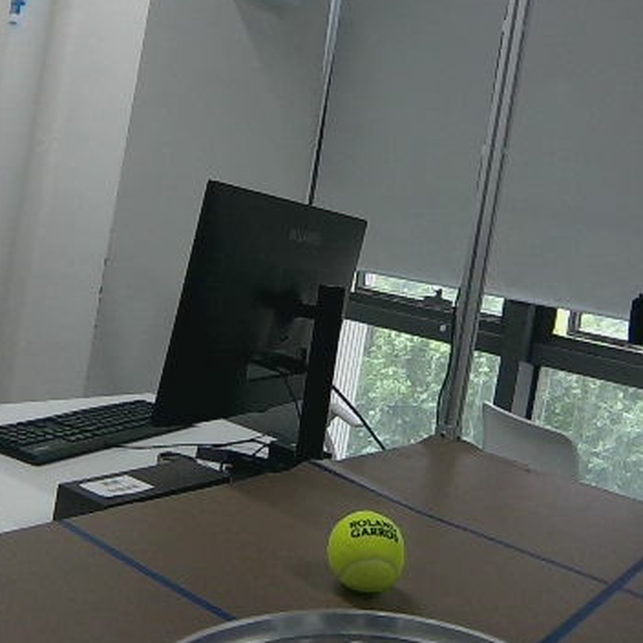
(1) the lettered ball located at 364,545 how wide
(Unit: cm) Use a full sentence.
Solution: To fit around the lettered ball located at 364,545, the fingers should spread 6.6 cm.
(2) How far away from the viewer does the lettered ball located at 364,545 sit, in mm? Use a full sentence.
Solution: Relative to the camera, the lettered ball located at 364,545 sits at a depth of 725 mm.
